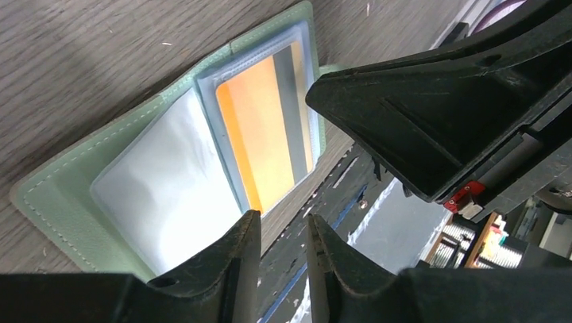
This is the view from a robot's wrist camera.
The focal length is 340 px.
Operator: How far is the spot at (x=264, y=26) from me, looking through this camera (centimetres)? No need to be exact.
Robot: approximately 17 cm
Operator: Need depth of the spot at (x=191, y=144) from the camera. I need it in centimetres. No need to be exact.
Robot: approximately 15 cm
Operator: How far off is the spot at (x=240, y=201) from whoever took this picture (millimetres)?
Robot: approximately 188 mm
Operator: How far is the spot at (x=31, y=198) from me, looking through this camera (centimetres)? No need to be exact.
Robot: approximately 12 cm
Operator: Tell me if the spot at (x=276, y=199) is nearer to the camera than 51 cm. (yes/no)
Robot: yes
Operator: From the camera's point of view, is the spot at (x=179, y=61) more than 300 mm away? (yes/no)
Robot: no
